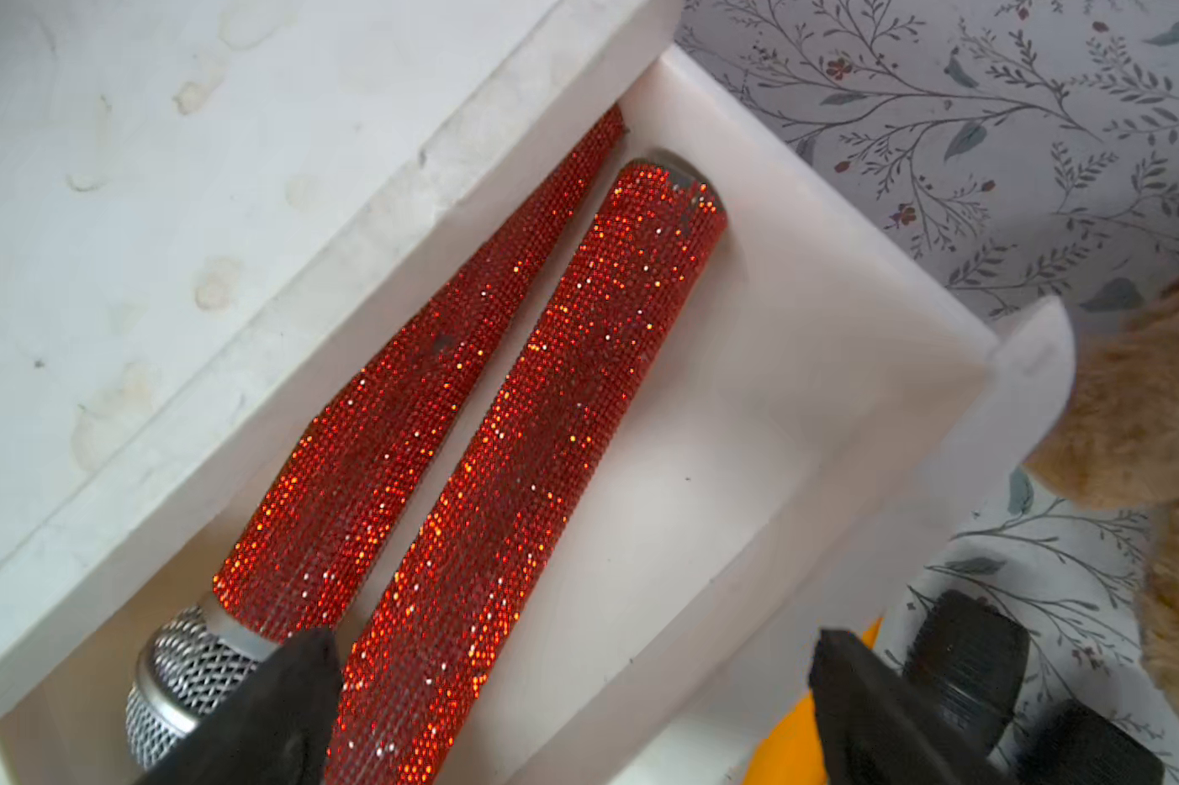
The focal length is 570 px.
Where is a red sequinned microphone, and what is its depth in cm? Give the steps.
Pixel: (425, 651)
Edge pixels: (445, 486), (555, 542)
Size in pixels = sqrt((555 - 445)^2 + (542 - 486)^2) = 123 px
Actual size ≈ 3.4 cm
Depth = focal length * actual size / size in pixels = 570 * 3.4 / 123 = 15.8 cm
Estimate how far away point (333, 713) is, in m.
0.087
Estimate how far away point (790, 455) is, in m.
0.180
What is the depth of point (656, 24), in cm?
13.6
